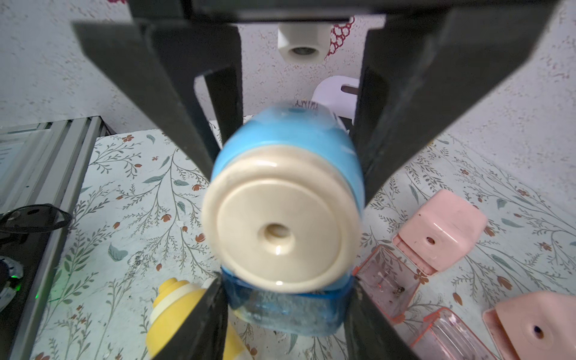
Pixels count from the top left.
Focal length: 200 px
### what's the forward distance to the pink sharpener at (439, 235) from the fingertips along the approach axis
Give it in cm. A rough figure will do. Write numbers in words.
Nine centimetres

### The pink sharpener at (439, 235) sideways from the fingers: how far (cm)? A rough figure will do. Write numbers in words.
Fifteen centimetres to the right

